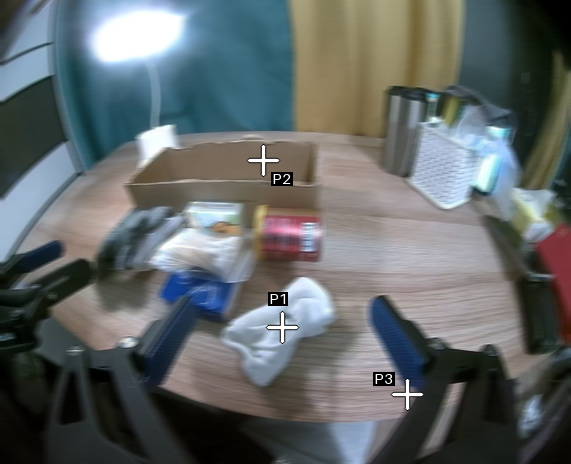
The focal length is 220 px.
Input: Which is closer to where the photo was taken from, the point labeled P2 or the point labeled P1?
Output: point labeled P1
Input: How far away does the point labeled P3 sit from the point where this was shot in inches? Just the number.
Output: 4.9
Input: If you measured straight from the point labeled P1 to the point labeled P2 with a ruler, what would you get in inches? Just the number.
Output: 9.9
